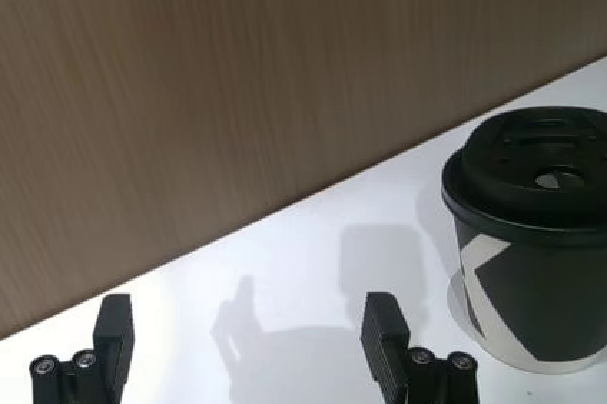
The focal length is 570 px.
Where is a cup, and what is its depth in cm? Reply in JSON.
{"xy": [551, 265], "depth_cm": 22.5}
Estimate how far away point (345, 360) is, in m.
0.28
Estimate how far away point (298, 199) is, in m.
0.46
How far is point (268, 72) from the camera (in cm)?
40.1
